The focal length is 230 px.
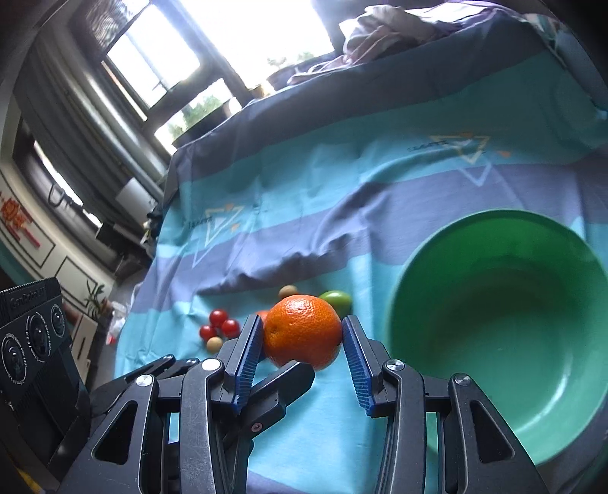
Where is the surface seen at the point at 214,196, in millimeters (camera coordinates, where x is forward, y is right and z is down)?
(611, -249, -181)

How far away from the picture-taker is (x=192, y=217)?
61.4 centimetres

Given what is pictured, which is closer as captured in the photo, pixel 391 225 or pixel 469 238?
pixel 469 238

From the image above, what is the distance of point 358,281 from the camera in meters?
0.241

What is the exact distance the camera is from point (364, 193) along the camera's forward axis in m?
0.349

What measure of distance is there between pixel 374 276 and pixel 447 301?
0.268 ft

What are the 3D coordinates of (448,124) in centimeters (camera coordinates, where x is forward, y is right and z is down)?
(37.1, 31.7, -29.6)

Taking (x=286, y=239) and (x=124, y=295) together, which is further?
(x=124, y=295)

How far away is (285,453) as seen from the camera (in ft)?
0.546

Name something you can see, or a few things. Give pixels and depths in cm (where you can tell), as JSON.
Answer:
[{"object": "orange", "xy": [302, 332], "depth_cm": 10.5}, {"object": "cloth", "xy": [380, 182], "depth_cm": 35.6}, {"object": "green bowl", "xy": [494, 380]}]

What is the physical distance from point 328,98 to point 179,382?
59.4cm

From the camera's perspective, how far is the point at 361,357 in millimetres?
83

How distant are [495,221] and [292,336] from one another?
0.197m

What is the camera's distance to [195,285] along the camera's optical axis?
44.4 centimetres

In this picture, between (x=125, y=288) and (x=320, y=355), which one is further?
(x=125, y=288)

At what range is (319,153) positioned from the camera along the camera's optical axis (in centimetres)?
48.7

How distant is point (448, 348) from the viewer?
0.570 feet

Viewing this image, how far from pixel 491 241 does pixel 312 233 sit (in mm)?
250
